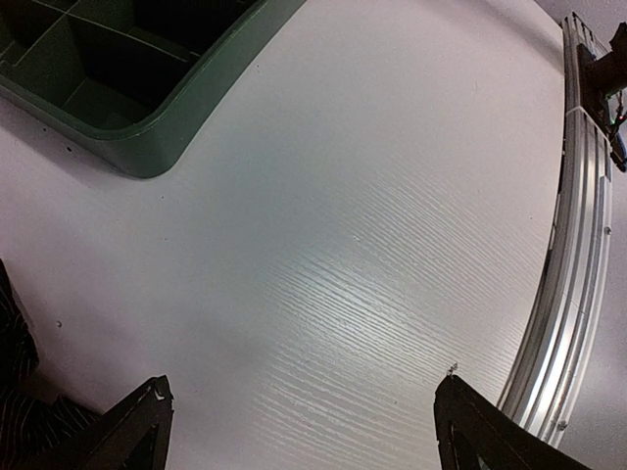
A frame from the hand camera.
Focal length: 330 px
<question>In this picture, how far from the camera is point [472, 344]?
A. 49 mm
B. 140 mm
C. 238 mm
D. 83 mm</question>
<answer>C</answer>
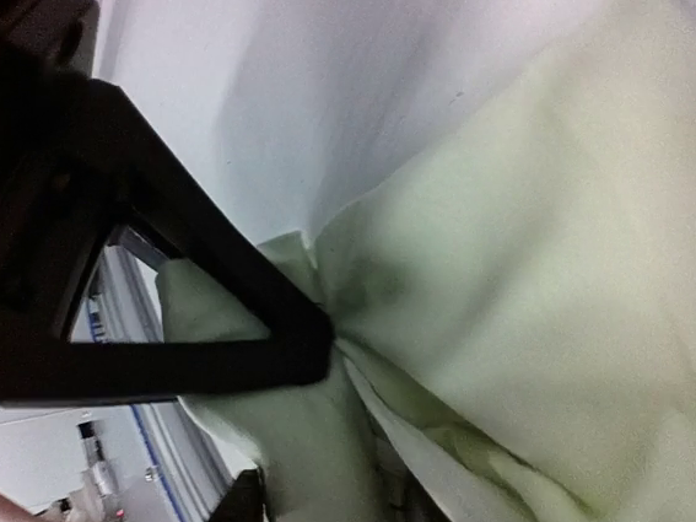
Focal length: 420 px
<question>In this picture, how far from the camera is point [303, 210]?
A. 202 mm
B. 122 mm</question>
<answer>B</answer>
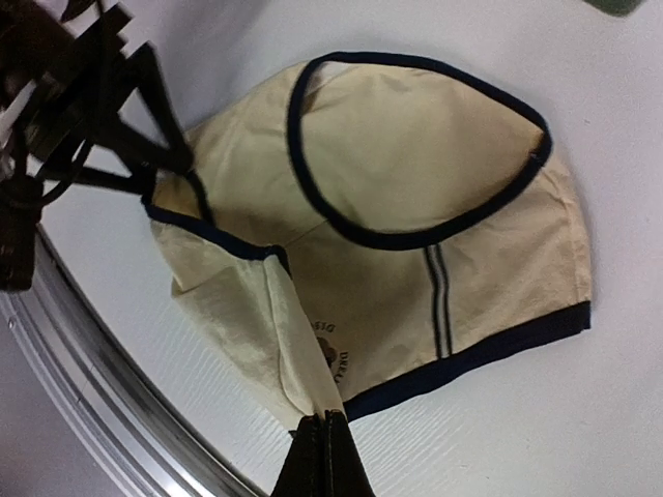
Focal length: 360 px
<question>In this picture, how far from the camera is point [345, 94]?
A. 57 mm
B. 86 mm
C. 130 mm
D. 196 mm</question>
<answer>D</answer>
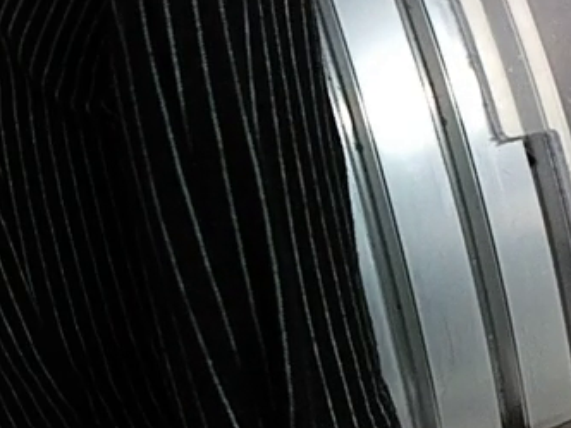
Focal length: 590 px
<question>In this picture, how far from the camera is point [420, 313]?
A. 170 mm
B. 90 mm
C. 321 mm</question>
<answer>A</answer>
